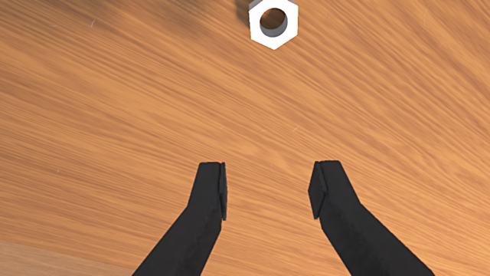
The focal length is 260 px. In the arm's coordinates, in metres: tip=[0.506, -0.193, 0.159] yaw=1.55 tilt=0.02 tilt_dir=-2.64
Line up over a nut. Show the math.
Nut: pixel (279, 32)
Going straight down, the gripper lands at: (259, 75)
Offset right in the image ≈ 0.009 m
Offset up in the image ≈ 0.031 m
Image right, in the arm's axes = (cos(yaw), sin(yaw)) = (cos(1.55), sin(1.55)) = (0.021, 1.000)
Image up, in the arm's axes = (-sin(yaw), cos(yaw)) = (-1.000, 0.021)
Move = offset right · image right + offset up · image up = 0.009 · (0.021, 1.000) + 0.031 · (-1.000, 0.021) = (-0.031, 0.010) m
Goal = tip + move = (0.506, -0.193) + (-0.031, 0.010) = (0.475, -0.183) m
Distance to move = √((-0.031)² + 0.010²) = 0.033 m
Lined up already (within 0.02 m)? 0.033 ≥ 0.02, so no
